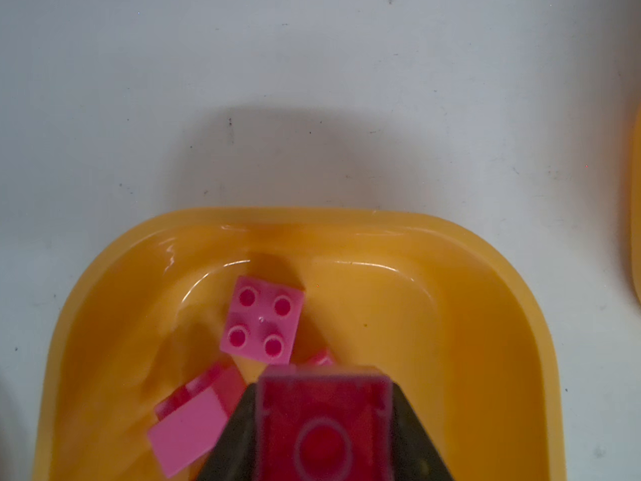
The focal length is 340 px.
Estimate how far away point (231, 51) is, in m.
0.193
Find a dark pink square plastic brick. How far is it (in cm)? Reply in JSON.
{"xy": [324, 469], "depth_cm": 7.3}
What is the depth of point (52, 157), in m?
0.185
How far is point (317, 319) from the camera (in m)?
0.169
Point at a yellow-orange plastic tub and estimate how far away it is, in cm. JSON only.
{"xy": [421, 306], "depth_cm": 16.9}
